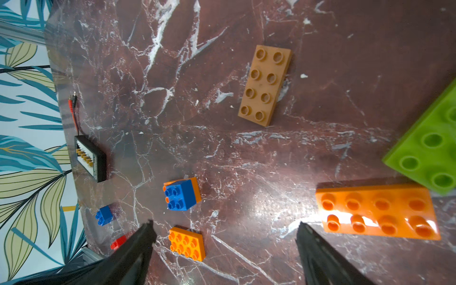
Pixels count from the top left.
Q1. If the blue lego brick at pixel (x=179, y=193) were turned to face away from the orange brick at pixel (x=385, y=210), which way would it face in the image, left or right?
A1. left

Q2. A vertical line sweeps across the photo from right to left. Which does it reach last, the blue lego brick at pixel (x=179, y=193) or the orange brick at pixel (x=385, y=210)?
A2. the blue lego brick

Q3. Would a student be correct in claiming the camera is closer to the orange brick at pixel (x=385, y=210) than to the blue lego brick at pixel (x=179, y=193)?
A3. yes

